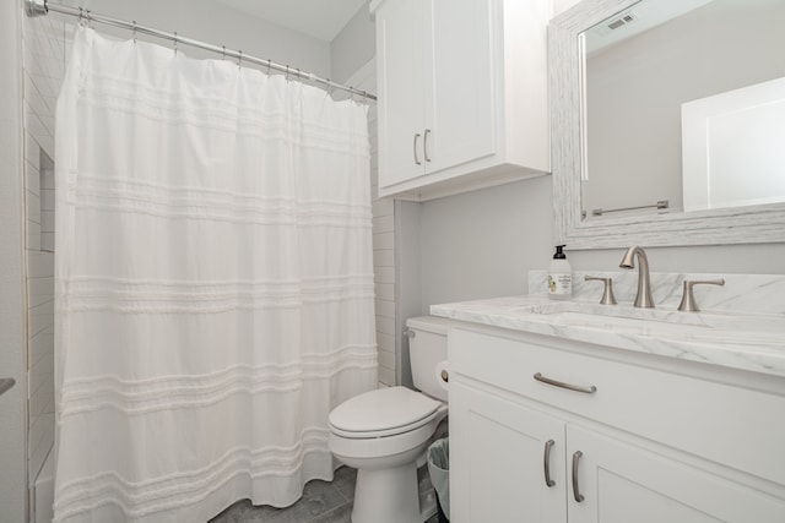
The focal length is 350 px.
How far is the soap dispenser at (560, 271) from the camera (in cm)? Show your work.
Opposite edges: (560, 244), (560, 299)
Actual size ≈ 19.3 cm
Size in the image = 299 − 244 = 55 px
Depth = focal length × actual size / size in the image = 350 × 19.3 / 55 = 122.8 cm
